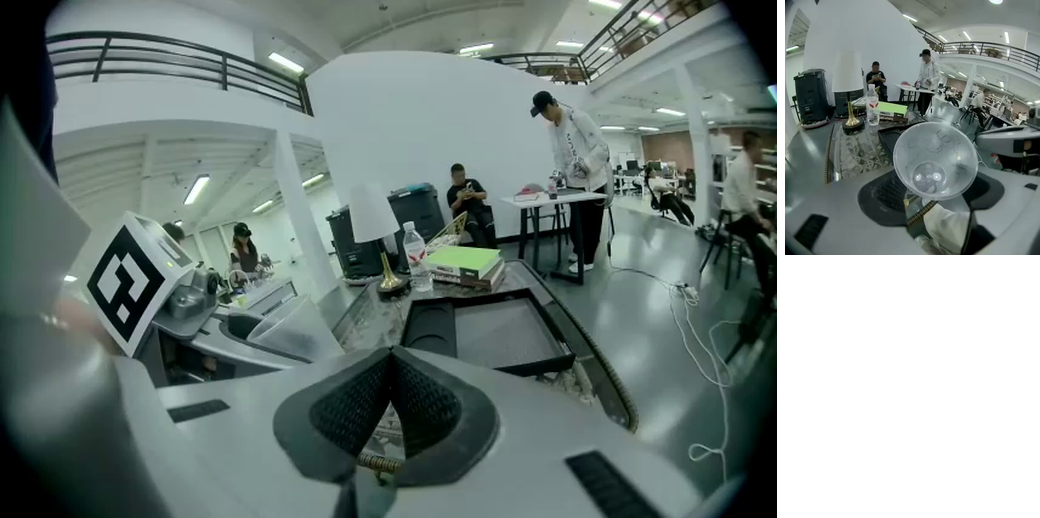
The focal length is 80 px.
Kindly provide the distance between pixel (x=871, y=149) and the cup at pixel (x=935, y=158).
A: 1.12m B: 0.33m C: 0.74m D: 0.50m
B: 0.33m
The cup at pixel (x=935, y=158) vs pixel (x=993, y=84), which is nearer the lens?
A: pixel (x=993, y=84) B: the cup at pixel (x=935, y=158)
B: the cup at pixel (x=935, y=158)
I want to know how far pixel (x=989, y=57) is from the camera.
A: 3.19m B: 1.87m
B: 1.87m
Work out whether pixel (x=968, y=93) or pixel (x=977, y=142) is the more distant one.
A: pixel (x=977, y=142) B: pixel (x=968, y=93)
B: pixel (x=968, y=93)
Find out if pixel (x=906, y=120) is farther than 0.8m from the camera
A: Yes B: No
B: No
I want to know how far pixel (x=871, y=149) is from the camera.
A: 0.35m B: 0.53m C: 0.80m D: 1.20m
A: 0.35m
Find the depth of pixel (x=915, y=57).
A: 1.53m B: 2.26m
B: 2.26m
